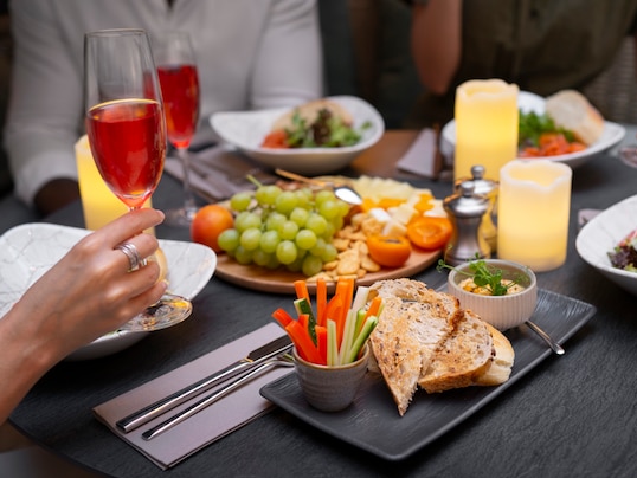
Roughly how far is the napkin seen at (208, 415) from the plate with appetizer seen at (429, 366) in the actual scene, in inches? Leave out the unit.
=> 7.0
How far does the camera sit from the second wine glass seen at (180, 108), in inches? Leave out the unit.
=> 50.2
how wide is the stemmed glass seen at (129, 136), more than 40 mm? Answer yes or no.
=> Yes.
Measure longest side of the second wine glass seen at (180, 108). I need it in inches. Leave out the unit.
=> 8.4
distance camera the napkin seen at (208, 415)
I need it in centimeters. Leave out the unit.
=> 91.3
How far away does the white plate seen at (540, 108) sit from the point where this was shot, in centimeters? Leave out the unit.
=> 158.0
